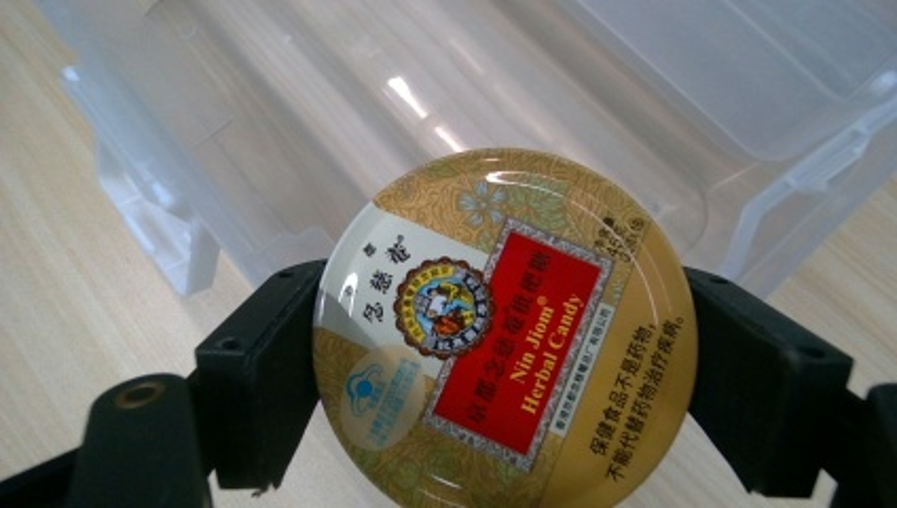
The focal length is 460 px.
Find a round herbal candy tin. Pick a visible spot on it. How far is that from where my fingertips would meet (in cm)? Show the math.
Where the fingertips would meet: pixel (484, 280), depth ≈ 11.2 cm
Round herbal candy tin: pixel (506, 337), depth ≈ 6.9 cm
Ahead = object depth − fingertip depth = 6.9 − 11.2 = -4.3 cm
Right of the fingertips ≈ 0.0 cm
Down from the fingertips ≈ 0.6 cm
Straight-line distance = √(ahead² + right² + down²) = √((-4.3)² + 0.0² + 0.6²) = 4.3 cm
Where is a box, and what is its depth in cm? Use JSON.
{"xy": [265, 106], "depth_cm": 25.3}
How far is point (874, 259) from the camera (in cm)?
23.1
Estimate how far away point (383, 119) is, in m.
0.251
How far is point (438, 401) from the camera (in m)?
0.070
